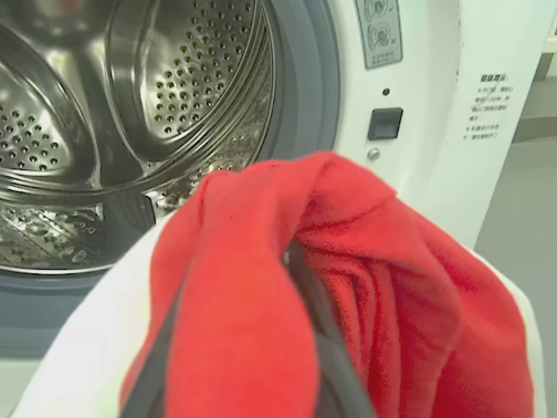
Between the spot at pixel [542, 3] and the spot at pixel [74, 277], what's closest to the camera?
1. the spot at pixel [542, 3] 2. the spot at pixel [74, 277]
1. the spot at pixel [542, 3]
Now find how far the spot at pixel [38, 29] is from the spot at pixel [367, 2].
1. 1.863 m 2. 0.405 m 3. 0.869 m
2. 0.405 m
What is the depth value of the spot at pixel [53, 24]?
1. 0.875 m 2. 0.550 m
2. 0.550 m
depth check: the spot at pixel [3, 126] beyond the spot at pixel [367, 2]?
1. No 2. Yes
2. Yes
From where this photo was taken, how far away is the spot at pixel [169, 102]?
1. 0.624 m 2. 1.289 m
1. 0.624 m
Find the distance between the spot at pixel [542, 3] and the spot at pixel [53, 24].
1. 0.131 m 2. 0.248 m 3. 0.468 m
3. 0.468 m
So how far away from us is the spot at pixel [38, 29] in this picture?
1. 0.547 m 2. 2.348 m 3. 0.264 m 4. 1.133 m
1. 0.547 m
Could you tell me how far apart the spot at pixel [74, 277] and the spot at pixel [169, 102] really are?
1. 0.083 m 2. 0.046 m 3. 0.151 m 4. 0.274 m
4. 0.274 m
